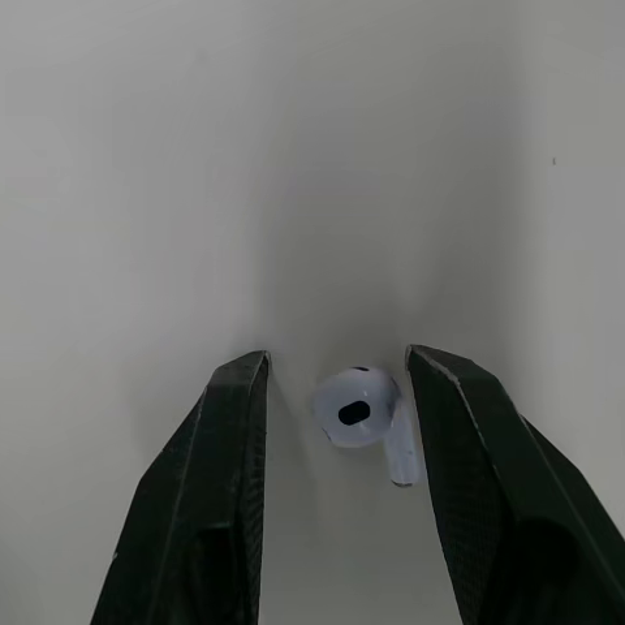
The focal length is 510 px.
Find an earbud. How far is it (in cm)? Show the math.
Position in the image: (362, 409)
Opposite edges: (340, 446), (409, 411)
Apparent span = √((409 - 340)² + (446 - 411)²) = 77 px
True span ≈ 1.5 cm
Depth = focal length · true span / apparent span = 510 · 1.5 / 77 = 9.9 cm
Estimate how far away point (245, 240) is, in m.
0.094
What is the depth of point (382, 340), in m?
0.100
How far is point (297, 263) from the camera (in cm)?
9.6
